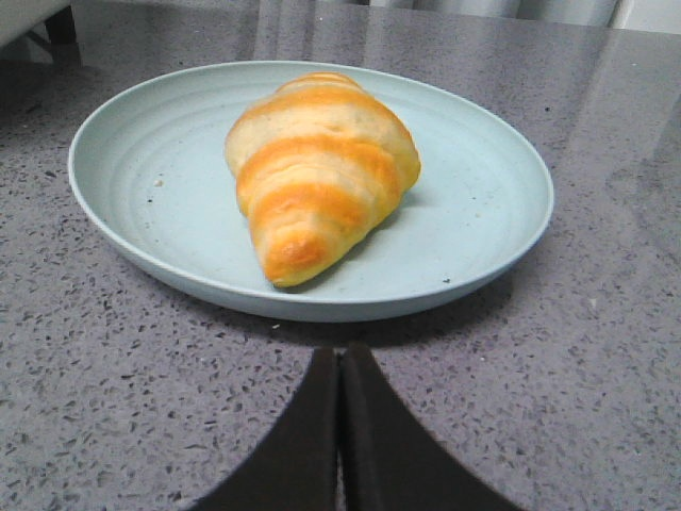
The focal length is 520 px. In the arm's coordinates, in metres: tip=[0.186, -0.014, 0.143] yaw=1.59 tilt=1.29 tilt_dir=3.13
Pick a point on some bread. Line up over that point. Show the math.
Bread: at (322, 160)
Spot straight below the gripper: (338, 476)
Error right in the image ≈ -0.007 m
Error up in the image ≈ 0.100 m
Image right, in the arm's axes = (cos(yaw), sin(yaw)) = (cos(1.59), sin(1.59)) = (-0.019, 1.000)
Image up, in the arm's axes = (-sin(yaw), cos(yaw)) = (-1.000, -0.019)
Move = error right * image right + error up * image up = -0.007 * (-0.019, 1.000) + 0.100 * (-1.000, -0.019) = (-0.100, -0.009) m
Target = tip + move = (0.186, -0.014) + (-0.100, -0.009) = (0.086, -0.023) m
Length of the move = sqrt((-0.100)^2 + (-0.009)^2) = 0.100 m
Lined up to begin with (within 0.02 m)? 0.100 >= 0.02, so no
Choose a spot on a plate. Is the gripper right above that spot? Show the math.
Plate: at (152, 181)
Spot straight below the gripper: (338, 476)
Error right in the image ≈ -0.081 m
Error up in the image ≈ 0.133 m
Image right, in the arm's axes = (cos(yaw), sin(yaw)) = (cos(1.59), sin(1.59)) = (-0.019, 1.000)
Image up, in the arm's axes = (-sin(yaw), cos(yaw)) = (-1.000, -0.019)
Move = error right * image right + error up * image up = -0.081 * (-0.019, 1.000) + 0.133 * (-1.000, -0.019) = (-0.131, -0.084) m
Target = tip + move = (0.186, -0.014) + (-0.131, -0.084) = (0.055, -0.098) m
Length of the move = sqrt((-0.131)^2 + (-0.084)^2) = 0.156 m
Lined up (within 0.02 m)? 0.156 >= 0.02, so no
